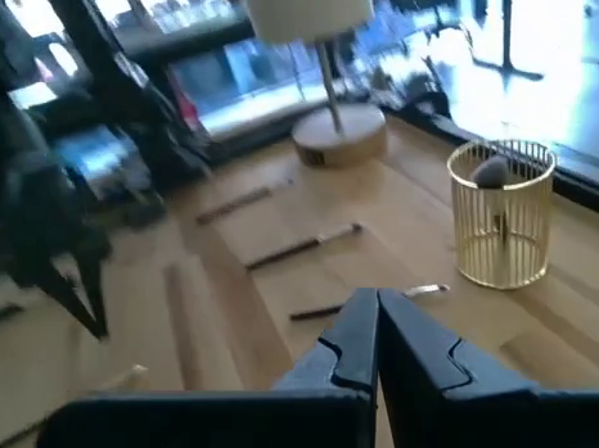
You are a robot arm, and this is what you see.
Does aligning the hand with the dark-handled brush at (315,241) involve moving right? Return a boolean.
False
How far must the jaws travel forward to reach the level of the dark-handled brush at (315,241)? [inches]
The dark-handled brush at (315,241) is 12.7 inches ahead.
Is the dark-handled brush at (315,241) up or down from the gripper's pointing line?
The gripper should go down.
